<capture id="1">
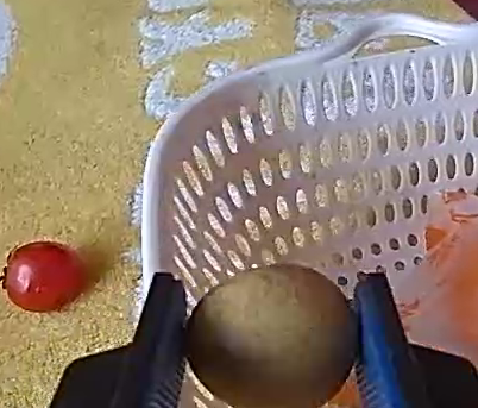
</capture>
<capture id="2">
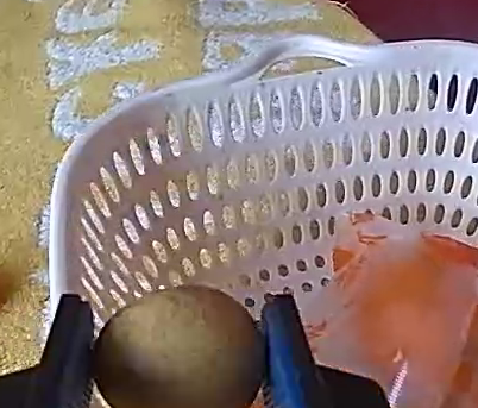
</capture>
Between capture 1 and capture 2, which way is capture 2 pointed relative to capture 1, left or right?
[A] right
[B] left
A
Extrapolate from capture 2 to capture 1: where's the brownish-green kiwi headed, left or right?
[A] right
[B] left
A
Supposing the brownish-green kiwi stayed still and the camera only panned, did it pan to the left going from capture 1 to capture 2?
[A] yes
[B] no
B
